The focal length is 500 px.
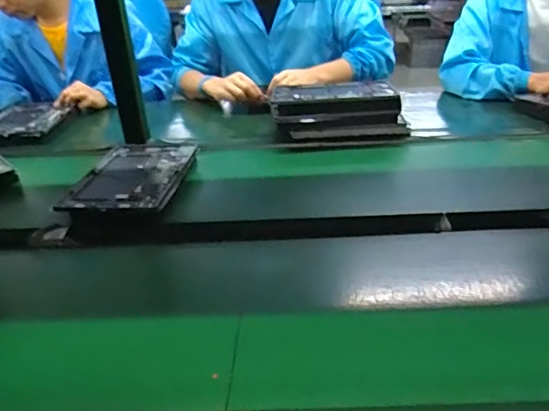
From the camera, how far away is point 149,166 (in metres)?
0.93

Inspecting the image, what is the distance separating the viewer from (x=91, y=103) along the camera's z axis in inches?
51.28

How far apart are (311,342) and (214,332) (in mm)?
109

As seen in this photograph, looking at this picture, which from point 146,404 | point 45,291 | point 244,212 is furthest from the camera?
point 244,212

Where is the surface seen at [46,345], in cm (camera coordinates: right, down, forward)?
(-23.6, 14.6, 53.1)

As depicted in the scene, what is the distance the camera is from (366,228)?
738mm

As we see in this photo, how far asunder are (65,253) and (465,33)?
44.02 inches

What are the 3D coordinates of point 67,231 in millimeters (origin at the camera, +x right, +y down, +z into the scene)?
(-306, 38, 757)

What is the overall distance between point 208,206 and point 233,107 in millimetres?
478

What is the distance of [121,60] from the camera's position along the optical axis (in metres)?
0.94

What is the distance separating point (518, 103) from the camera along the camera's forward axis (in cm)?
113.0

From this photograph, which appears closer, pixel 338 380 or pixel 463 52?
pixel 338 380

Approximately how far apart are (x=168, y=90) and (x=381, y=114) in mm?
684

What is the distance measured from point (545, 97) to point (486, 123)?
141 mm

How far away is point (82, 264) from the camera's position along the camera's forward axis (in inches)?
29.82

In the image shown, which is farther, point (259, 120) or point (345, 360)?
point (259, 120)

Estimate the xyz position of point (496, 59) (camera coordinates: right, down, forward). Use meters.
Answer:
(0.595, -0.392, 1.305)

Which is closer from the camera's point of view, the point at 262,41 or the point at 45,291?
the point at 45,291

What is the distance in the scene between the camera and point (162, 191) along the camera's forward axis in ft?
2.66

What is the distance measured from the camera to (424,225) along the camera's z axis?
712 mm

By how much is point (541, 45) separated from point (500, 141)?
0.52 meters

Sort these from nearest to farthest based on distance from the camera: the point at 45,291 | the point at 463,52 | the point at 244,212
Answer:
1. the point at 45,291
2. the point at 244,212
3. the point at 463,52

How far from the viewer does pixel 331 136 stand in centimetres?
100.9
